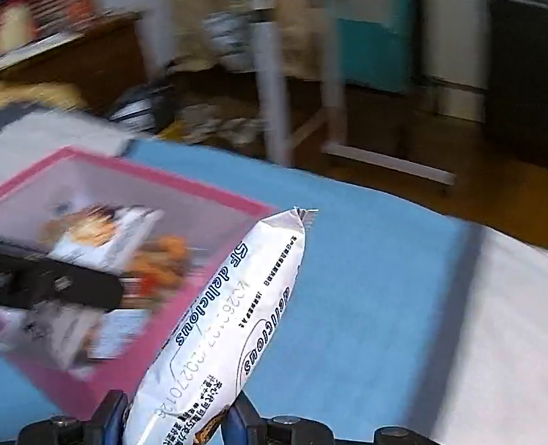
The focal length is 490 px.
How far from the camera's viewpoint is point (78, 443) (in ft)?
0.307

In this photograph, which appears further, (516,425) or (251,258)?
(516,425)

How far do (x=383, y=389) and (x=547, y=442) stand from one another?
0.141 metres

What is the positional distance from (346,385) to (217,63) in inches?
62.92

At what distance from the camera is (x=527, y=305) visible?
16.57 inches

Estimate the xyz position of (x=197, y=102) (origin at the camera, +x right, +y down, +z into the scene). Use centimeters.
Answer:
(-27.7, -45.8, 182.8)

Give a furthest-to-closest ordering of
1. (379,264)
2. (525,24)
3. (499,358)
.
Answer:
(525,24) > (379,264) > (499,358)

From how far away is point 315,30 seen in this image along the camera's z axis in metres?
1.463

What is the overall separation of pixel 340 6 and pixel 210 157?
47.09 inches

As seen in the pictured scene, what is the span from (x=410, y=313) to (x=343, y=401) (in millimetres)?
110

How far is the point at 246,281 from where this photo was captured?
14.0 cm

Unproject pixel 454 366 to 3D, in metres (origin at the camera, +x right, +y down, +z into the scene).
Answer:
(0.151, 0.110, 0.372)

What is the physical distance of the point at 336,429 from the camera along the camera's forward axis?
0.337 m

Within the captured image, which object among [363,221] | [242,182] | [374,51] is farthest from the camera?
[374,51]

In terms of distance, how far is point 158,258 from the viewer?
1.391 feet

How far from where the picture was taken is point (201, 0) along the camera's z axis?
1.640 m

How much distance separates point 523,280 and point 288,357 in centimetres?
25.3

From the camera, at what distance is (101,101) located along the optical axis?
1261mm

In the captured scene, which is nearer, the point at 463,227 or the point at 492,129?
the point at 463,227

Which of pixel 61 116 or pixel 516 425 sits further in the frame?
pixel 61 116

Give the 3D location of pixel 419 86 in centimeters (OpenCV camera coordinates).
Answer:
(50.7, -46.7, 159.5)

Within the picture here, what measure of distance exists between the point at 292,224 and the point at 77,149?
1.407ft

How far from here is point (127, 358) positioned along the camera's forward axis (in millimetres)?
280
